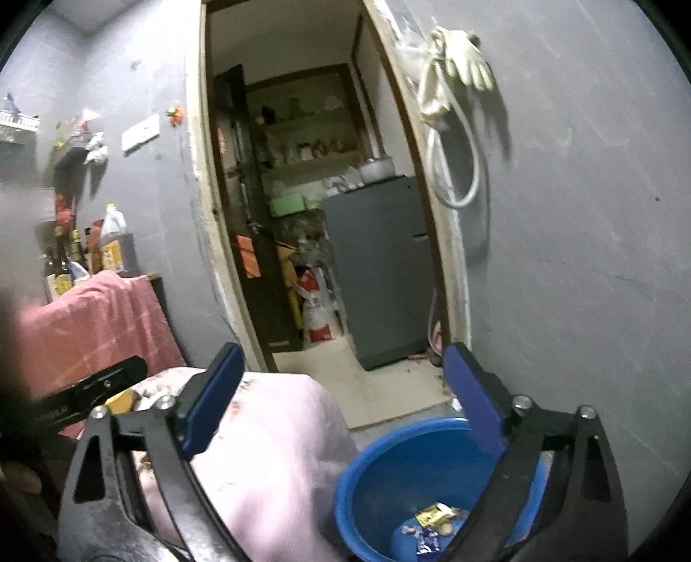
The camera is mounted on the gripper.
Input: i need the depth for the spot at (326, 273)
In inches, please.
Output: 69.0 inches.
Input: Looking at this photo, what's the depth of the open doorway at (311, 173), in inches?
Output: 78.4 inches.
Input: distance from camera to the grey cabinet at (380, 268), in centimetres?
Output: 116.0 centimetres.
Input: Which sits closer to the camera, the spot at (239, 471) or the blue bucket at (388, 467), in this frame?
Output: The spot at (239, 471).
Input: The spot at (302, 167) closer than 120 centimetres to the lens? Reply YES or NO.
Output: NO.
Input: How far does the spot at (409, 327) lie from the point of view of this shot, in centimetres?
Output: 122.6 centimetres.
